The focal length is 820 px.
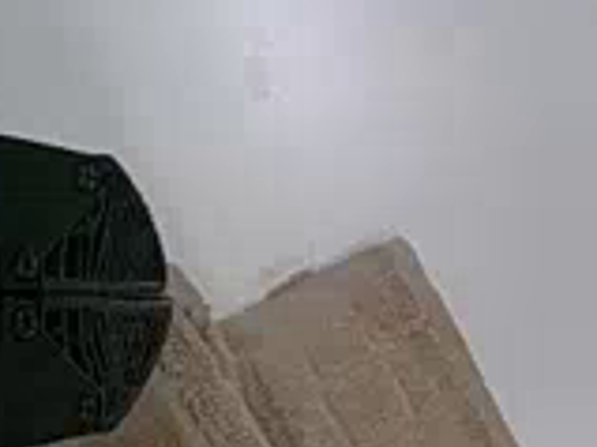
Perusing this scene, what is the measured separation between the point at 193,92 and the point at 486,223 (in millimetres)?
142

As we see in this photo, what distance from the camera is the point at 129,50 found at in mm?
342

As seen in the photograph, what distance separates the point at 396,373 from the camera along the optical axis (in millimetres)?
322

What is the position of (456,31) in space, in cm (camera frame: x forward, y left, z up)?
(41.1, -8.0, 9.6)

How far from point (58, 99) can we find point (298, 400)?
14.2cm

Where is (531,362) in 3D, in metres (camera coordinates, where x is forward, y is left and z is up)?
(0.357, -0.106, -0.063)

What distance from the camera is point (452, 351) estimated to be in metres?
0.337

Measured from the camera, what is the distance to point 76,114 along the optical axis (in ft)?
1.061

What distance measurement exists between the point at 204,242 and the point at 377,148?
0.094 metres

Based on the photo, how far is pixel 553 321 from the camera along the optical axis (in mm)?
370

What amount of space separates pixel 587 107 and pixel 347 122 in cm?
14.9

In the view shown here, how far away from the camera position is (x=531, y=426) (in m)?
0.344

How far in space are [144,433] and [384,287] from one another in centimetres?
11.6

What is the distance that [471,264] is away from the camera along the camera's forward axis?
364mm

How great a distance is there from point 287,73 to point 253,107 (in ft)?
0.081

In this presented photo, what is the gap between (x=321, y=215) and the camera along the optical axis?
345 millimetres

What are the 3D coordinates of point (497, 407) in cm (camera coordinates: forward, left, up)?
(34.2, -8.7, -8.0)

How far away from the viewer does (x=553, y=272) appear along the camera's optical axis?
0.380 m
